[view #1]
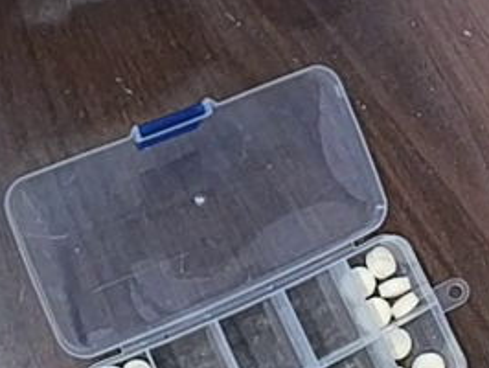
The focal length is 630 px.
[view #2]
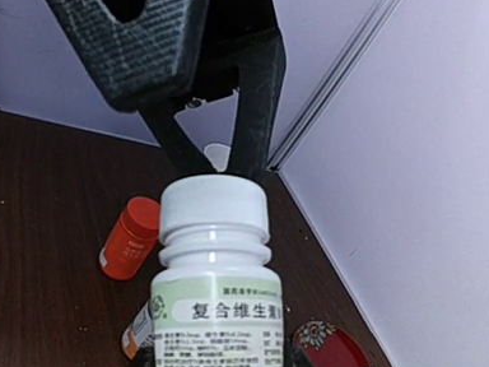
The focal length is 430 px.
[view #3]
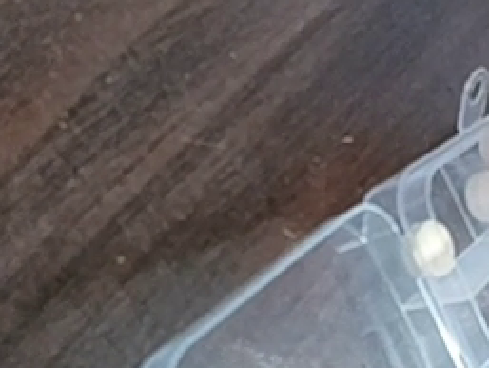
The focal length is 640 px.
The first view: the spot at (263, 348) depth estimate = 223 mm
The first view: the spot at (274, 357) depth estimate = 223 mm
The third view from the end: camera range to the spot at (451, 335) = 232 mm
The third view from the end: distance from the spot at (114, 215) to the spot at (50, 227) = 25 mm
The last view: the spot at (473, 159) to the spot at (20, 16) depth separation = 33 mm
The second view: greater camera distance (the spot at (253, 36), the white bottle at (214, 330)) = The spot at (253, 36)
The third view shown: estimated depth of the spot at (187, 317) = 107 mm
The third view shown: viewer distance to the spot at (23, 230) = 98 mm
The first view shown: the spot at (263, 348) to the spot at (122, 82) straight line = 119 mm
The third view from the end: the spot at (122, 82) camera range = 247 mm
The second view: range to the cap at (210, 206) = 90 mm
